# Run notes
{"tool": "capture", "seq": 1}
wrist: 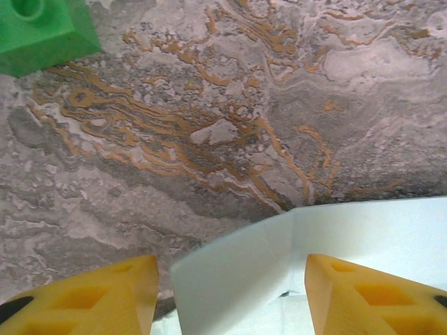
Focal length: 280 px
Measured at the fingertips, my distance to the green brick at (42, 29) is 9.2 centimetres.
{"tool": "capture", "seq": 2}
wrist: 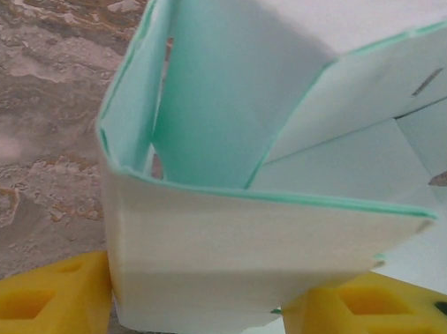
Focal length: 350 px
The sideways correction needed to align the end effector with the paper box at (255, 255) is 1.1 centimetres right.
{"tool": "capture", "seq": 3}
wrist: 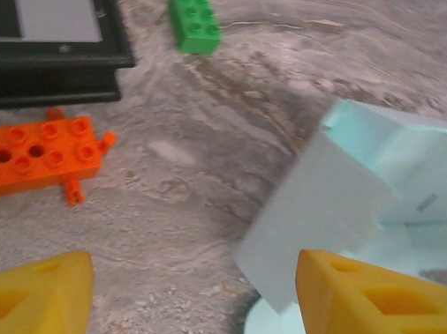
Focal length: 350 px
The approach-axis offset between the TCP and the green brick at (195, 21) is 21.7 centimetres.
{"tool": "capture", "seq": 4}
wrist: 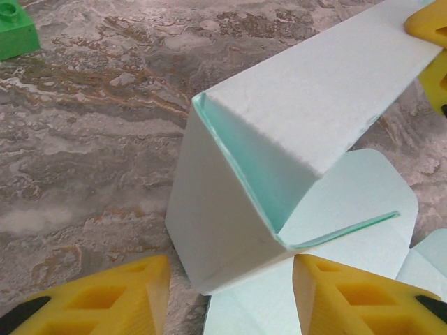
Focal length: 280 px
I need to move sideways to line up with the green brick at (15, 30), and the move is 11.3 centimetres left.
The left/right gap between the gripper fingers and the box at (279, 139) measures 1.1 centimetres right.
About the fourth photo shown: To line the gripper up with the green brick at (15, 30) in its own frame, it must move 7.5 centimetres up.
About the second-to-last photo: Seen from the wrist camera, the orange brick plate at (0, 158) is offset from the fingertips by 10.1 centimetres left.
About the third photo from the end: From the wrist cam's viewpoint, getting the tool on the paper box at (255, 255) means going up.
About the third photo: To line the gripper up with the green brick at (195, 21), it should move 0.1 centimetres right and 3.9 centimetres up.
